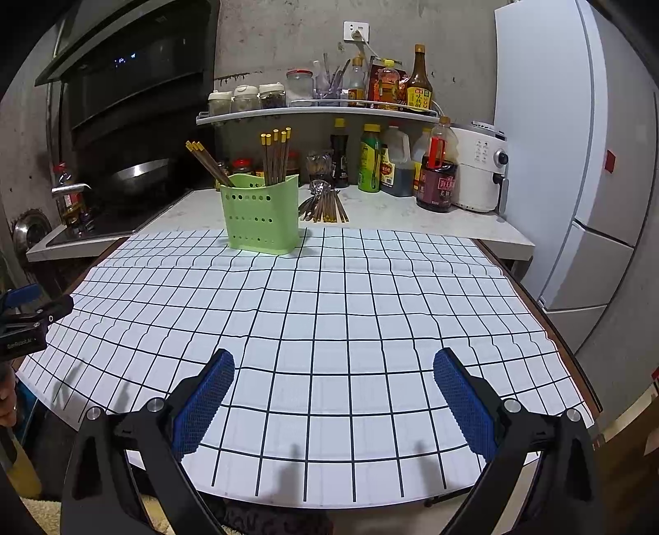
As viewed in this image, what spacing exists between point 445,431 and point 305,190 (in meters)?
0.797

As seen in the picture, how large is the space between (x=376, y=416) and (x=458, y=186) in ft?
2.479

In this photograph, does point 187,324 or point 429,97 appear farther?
point 429,97

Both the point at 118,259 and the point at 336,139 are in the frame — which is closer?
the point at 118,259

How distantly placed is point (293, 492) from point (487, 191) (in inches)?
34.84

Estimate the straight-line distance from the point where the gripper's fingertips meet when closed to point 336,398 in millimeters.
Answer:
130

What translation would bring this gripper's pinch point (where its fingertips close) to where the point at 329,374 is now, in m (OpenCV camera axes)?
(-0.004, 0.062, 0.127)

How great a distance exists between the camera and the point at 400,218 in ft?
2.097

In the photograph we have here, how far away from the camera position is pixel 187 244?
0.495 meters

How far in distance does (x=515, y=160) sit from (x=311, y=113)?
2.379 ft

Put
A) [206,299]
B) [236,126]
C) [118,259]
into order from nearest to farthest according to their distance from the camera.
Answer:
[206,299] < [118,259] < [236,126]

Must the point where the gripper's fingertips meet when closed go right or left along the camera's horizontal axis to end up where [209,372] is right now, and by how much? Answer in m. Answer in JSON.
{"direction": "left", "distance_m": 0.049}

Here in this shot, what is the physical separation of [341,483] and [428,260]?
1.302ft

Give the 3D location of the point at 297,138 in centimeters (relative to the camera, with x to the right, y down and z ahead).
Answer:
(-12.5, -50.6, 79.7)

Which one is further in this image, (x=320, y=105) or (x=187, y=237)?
(x=320, y=105)

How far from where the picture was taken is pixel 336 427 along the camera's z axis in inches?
8.14

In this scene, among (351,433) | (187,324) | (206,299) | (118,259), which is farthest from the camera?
(118,259)

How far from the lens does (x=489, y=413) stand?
0.062 m

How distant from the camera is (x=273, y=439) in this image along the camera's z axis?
0.633 ft

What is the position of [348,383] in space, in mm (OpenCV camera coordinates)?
(16, 105, 247)

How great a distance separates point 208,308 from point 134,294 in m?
0.167

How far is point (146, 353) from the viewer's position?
0.253 metres

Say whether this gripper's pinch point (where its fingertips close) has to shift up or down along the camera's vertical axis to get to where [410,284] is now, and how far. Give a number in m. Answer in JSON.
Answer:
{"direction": "up", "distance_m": 0.031}

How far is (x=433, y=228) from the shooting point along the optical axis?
23.63 inches

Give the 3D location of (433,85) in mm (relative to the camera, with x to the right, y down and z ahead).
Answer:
(366, -708, 663)

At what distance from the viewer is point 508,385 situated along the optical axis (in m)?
0.230

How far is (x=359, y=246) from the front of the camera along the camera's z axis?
494 millimetres
